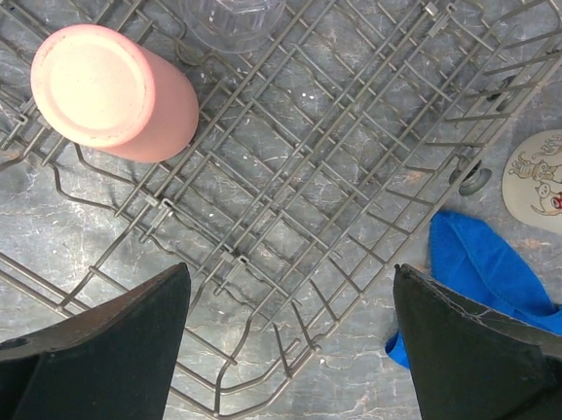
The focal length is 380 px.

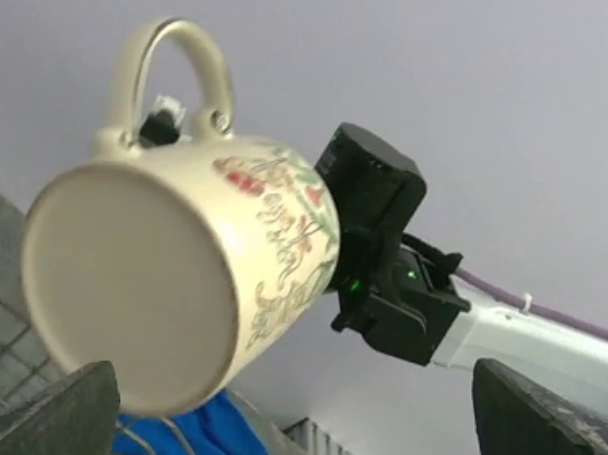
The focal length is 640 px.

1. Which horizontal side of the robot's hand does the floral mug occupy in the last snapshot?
left
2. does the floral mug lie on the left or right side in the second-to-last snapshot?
right
